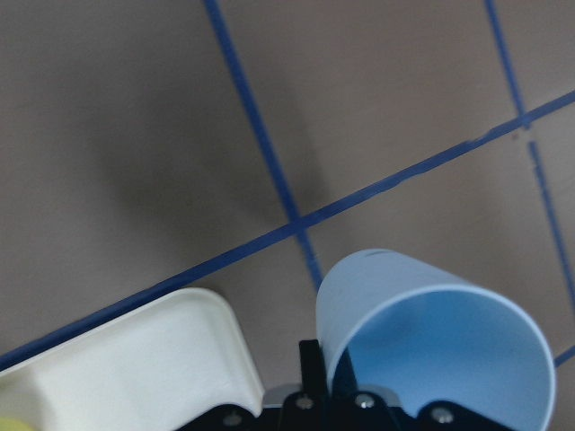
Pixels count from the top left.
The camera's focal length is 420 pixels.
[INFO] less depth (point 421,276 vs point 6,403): point 421,276
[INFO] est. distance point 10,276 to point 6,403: 8.7 centimeters
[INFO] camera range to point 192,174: 31.3 centimeters
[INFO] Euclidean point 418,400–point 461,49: 31.7 centimeters
